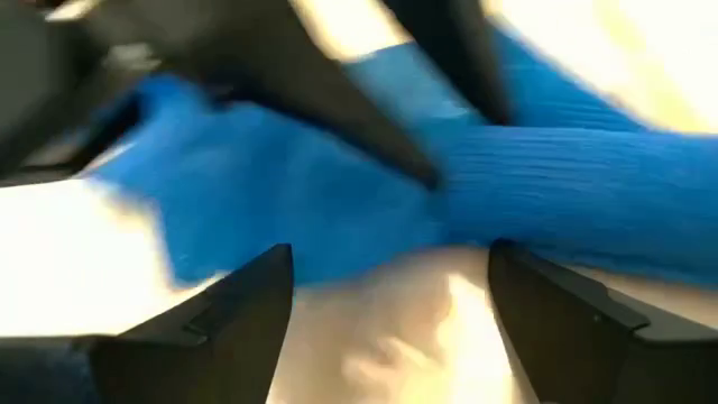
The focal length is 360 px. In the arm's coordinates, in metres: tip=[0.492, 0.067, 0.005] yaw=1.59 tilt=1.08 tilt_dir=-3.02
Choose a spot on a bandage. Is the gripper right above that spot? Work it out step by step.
Bandage: pixel (539, 196)
Where the gripper would land: (396, 275)
Error right in the picture: about 0.041 m
Error up in the picture: about 0.005 m
Picture right, in the arm's axes = (cos(yaw), sin(yaw)) = (cos(1.59), sin(1.59)) = (-0.019, 1.000)
Picture up, in the arm's axes = (-sin(yaw), cos(yaw)) = (-1.000, -0.019)
Move = error right * picture right + error up * picture up = 0.041 * (-0.019, 1.000) + 0.005 * (-1.000, -0.019) = (-0.006, 0.041) m
Goal = tip + move = (0.492, 0.067) + (-0.006, 0.041) = (0.486, 0.108) m
Distance to move = sqrt((-0.006)^2 + 0.041^2) = 0.041 m
Lined up (within 0.02 m)? 0.041 >= 0.02, so no
